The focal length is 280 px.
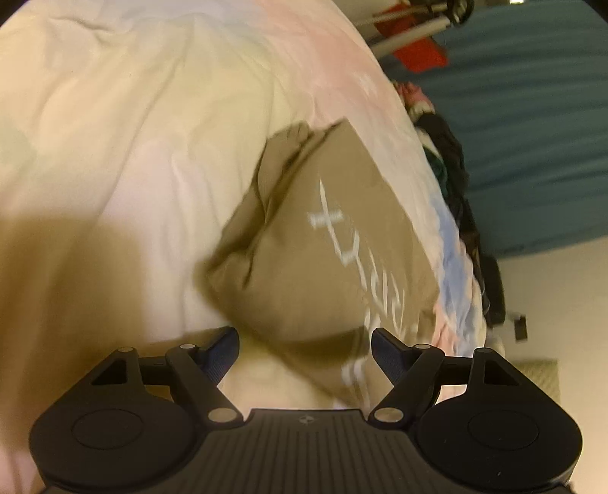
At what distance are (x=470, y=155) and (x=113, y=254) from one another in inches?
74.58

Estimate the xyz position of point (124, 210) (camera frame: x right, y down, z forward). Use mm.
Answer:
(-85, -23, 109)

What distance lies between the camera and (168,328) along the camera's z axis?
0.123m

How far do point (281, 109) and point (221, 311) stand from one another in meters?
0.175

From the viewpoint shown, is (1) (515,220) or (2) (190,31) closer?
(2) (190,31)

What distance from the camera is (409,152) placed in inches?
20.64

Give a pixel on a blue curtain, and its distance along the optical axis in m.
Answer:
(532, 133), 1.192 m

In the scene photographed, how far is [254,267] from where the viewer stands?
5.45 inches

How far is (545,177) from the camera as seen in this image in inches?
52.77

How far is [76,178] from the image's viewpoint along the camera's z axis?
0.296 ft

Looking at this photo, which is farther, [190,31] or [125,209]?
[190,31]

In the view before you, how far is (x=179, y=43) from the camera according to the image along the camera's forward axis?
142 mm

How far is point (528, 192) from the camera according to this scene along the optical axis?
147.7 centimetres

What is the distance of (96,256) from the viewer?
97mm

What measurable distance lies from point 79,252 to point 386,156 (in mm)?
419

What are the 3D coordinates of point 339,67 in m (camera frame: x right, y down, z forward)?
(0.046, -0.293, 0.357)

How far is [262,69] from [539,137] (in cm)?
184.7

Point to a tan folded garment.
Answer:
(323,243)

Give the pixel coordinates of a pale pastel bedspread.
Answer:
[133, 114]

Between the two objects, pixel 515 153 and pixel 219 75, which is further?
pixel 515 153
